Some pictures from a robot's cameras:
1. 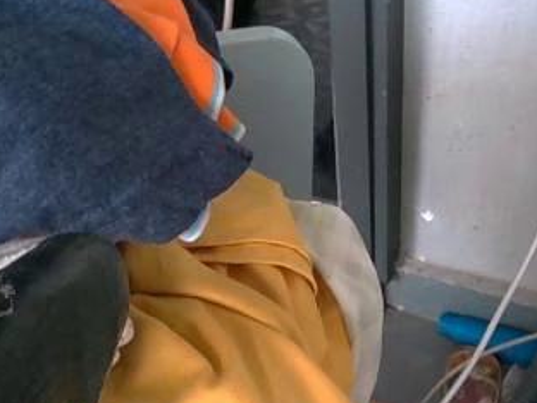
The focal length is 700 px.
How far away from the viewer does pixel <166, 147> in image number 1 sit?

~203 millimetres

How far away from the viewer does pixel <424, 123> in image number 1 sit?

~871 millimetres

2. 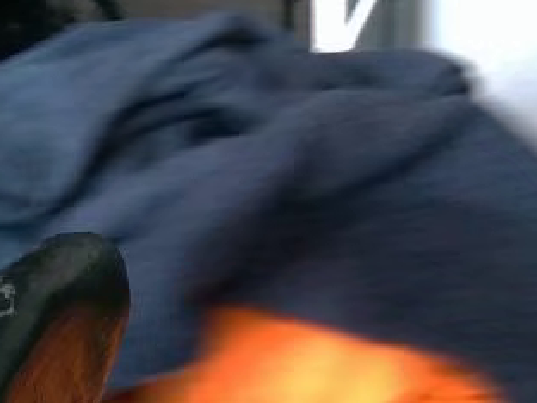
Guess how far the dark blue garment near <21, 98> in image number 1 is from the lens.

~184 millimetres

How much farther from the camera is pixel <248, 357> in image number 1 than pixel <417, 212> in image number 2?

98 millimetres

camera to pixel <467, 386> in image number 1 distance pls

~892 millimetres

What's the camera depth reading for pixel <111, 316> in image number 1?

~101 millimetres

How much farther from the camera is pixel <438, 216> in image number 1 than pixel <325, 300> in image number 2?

755 millimetres

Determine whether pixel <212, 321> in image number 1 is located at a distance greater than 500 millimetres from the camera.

no

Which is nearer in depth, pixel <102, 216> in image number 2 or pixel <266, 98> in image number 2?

pixel <102, 216> in image number 2

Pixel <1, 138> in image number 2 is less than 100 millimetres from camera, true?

no

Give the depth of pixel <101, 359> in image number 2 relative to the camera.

~95 millimetres

